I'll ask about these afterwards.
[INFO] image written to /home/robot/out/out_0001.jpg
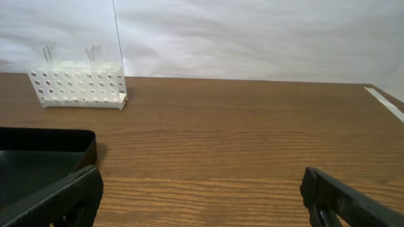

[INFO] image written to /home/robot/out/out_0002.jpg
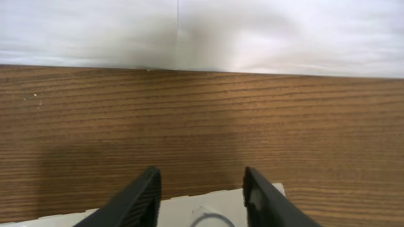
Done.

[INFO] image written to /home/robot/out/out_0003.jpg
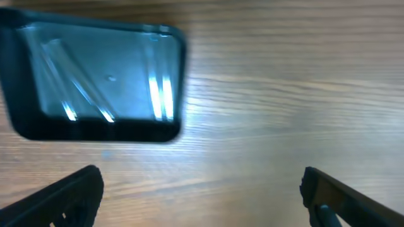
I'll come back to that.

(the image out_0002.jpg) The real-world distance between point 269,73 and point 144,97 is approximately 0.16 metres.
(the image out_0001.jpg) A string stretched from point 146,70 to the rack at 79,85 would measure 0.22 metres.
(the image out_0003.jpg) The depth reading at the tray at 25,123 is 0.24 metres.
